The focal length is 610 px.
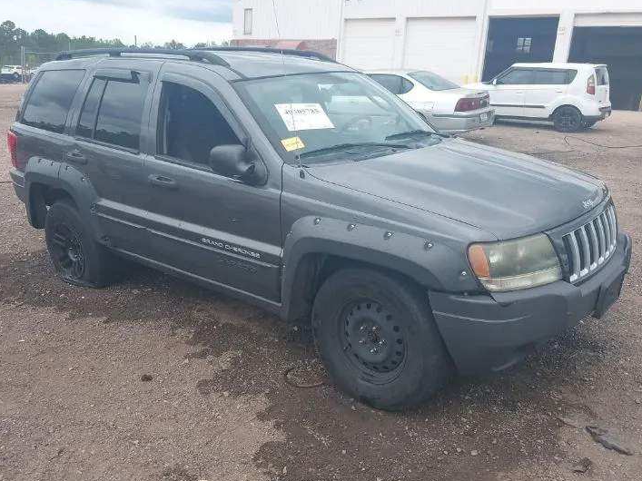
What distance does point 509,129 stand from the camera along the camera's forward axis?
15.4 meters

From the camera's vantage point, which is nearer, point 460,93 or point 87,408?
point 87,408

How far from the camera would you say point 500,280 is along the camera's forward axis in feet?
9.28

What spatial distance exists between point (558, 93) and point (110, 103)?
42.0ft

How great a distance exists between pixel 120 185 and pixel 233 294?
1203 millimetres

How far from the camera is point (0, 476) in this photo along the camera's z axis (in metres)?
2.81

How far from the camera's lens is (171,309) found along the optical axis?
4.61m

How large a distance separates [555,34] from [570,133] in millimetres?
15267

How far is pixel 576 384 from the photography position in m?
3.58

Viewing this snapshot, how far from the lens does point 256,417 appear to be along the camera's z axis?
3263mm

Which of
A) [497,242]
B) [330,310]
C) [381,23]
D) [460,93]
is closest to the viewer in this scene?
[497,242]

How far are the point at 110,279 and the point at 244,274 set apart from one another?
1787 mm

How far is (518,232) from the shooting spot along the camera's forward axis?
2.88m

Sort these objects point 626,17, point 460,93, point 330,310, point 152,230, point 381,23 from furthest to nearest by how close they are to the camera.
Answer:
point 381,23, point 626,17, point 460,93, point 152,230, point 330,310

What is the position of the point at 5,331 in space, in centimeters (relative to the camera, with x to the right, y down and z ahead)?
(-219, 64, 422)

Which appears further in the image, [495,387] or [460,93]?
[460,93]

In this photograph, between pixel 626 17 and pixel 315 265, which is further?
pixel 626 17

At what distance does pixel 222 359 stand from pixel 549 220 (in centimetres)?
214

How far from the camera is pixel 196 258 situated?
3.92 metres

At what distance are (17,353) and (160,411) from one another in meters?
1.26

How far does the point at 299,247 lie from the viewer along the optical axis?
3260 millimetres

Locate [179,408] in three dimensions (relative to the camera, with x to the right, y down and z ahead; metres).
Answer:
(-0.78, 0.93, 3.35)

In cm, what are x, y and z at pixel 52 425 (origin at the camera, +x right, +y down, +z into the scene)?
(-142, 97, 319)
